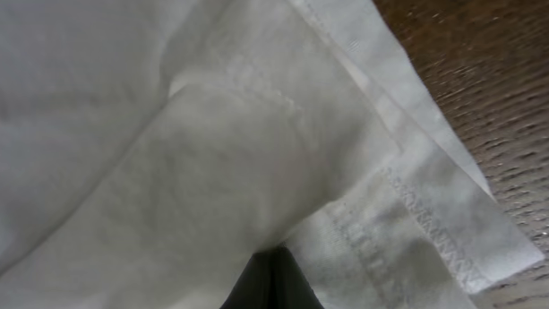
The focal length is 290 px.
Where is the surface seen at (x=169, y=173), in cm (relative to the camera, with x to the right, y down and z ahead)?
(-3.5, 0.6, 9.7)

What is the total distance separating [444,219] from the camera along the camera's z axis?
85 mm

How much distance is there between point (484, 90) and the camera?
0.078 meters

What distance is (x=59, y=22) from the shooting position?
0.309 ft

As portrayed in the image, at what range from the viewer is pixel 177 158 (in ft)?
0.313

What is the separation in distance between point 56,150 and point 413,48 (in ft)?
0.403

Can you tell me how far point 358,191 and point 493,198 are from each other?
3.8cm

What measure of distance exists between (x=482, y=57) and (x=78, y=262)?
0.150 metres

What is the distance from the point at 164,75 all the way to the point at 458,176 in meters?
0.094

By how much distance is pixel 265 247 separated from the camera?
93mm

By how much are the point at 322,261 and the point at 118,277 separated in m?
0.077

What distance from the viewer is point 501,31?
2.93 inches

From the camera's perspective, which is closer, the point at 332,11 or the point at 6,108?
the point at 332,11

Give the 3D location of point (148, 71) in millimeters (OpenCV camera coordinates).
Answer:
(-41, -27, 93)

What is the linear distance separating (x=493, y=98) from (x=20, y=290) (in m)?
0.182

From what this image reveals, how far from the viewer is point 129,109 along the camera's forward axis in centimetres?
9.7

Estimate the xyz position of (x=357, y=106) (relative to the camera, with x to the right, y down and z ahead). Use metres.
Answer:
(0.024, -0.014, 0.083)

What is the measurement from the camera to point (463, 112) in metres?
0.080

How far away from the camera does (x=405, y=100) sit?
0.269 feet
